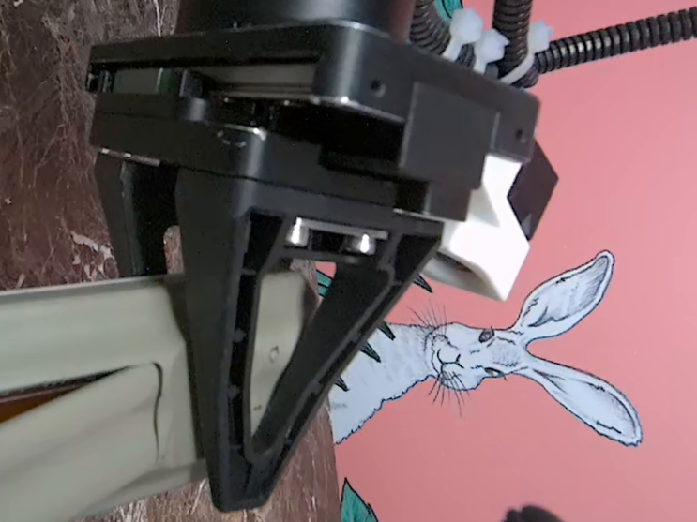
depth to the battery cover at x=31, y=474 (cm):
11
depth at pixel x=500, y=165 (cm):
20
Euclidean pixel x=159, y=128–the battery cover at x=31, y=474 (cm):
7
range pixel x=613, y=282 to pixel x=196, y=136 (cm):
65
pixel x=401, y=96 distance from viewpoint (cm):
11
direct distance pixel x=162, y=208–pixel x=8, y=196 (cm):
22
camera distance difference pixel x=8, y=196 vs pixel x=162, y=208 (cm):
17
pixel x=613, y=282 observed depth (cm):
71
